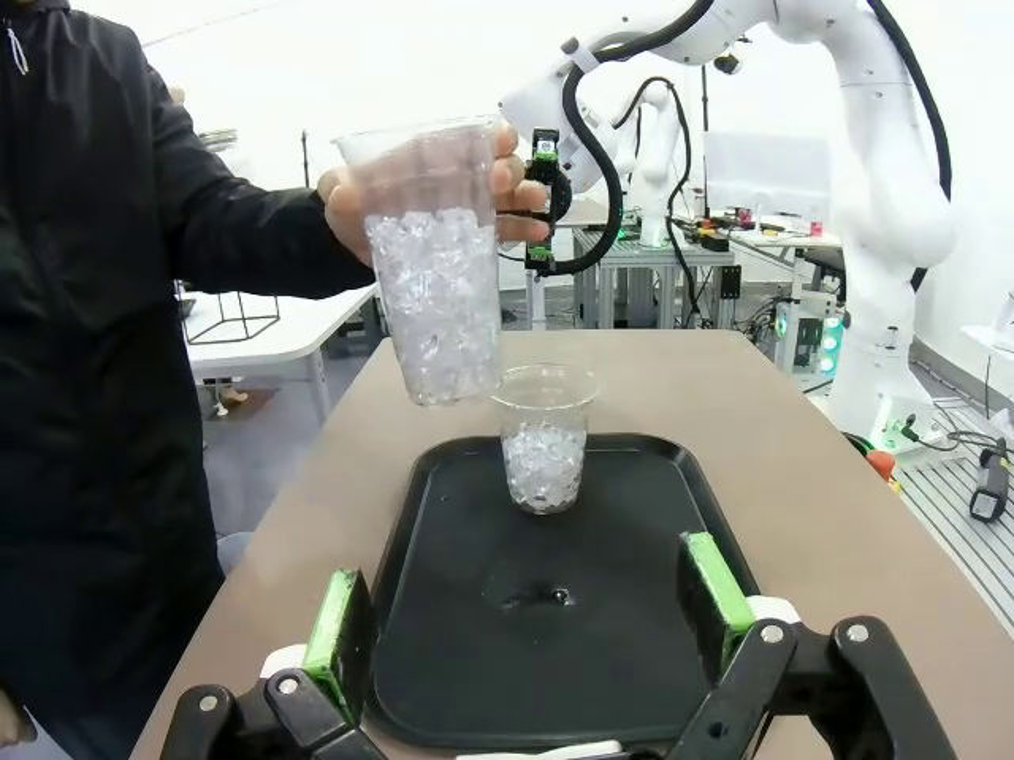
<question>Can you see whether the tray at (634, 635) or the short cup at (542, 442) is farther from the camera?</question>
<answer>Farther: the short cup</answer>
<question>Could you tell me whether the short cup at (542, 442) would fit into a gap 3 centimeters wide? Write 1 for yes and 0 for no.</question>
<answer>0</answer>
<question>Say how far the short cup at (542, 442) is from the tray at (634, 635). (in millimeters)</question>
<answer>Around 159 millimeters.</answer>
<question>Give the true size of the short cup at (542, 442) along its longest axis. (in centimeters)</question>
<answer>Best guess, 12.6 centimeters.</answer>
